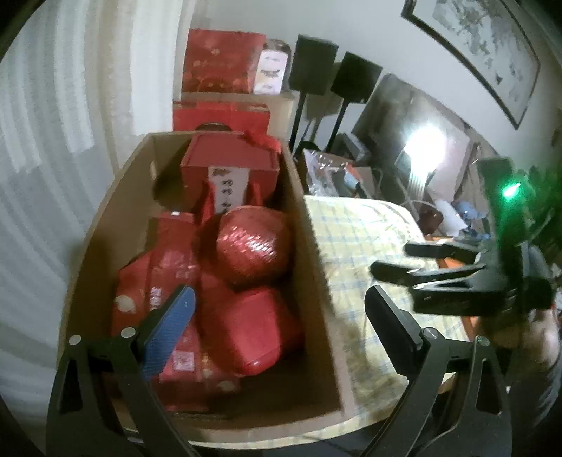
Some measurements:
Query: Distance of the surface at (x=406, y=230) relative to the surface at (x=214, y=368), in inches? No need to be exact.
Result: 18
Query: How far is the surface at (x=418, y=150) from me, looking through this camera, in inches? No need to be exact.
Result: 25
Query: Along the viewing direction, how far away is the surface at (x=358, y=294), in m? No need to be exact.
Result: 0.31
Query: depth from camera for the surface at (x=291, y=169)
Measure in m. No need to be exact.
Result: 0.28
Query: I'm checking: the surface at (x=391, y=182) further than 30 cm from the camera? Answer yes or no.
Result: yes
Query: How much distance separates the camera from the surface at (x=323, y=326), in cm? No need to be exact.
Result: 16
